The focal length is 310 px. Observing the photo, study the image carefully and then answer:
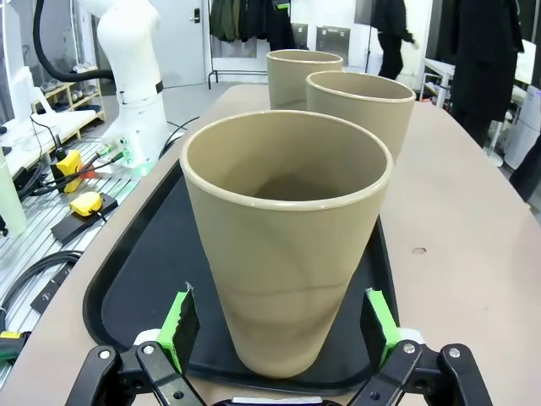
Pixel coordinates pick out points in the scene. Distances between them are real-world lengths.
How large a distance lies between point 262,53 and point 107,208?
12.059 feet

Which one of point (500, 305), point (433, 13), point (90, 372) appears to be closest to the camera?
point (90, 372)

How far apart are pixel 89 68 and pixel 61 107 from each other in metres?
0.534

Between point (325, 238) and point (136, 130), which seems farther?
point (136, 130)

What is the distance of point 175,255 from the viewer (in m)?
0.288

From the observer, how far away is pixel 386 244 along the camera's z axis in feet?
1.007

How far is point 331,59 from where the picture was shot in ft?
1.081

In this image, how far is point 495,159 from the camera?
232.5cm

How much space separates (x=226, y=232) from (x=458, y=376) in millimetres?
91

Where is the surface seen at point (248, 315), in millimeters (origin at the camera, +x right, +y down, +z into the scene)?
(-11, 48, 136)

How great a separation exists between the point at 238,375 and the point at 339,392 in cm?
7.1

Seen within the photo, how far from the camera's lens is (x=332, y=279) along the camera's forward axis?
11.9 cm

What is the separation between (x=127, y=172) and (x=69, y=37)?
3.084 metres

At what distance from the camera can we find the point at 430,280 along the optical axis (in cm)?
26.7

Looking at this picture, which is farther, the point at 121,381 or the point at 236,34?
the point at 236,34

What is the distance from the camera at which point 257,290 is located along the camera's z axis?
11.9 cm

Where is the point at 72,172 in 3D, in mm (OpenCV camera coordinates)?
(-464, -90, 605)

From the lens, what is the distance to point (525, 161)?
1.695 metres

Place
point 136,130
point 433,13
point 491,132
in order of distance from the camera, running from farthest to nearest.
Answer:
point 433,13 → point 491,132 → point 136,130

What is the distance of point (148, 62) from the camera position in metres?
0.578

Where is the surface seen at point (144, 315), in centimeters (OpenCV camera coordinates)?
(-10.6, 8.7, 23.0)

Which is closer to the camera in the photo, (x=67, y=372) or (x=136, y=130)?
(x=67, y=372)

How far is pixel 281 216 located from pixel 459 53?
2277 millimetres
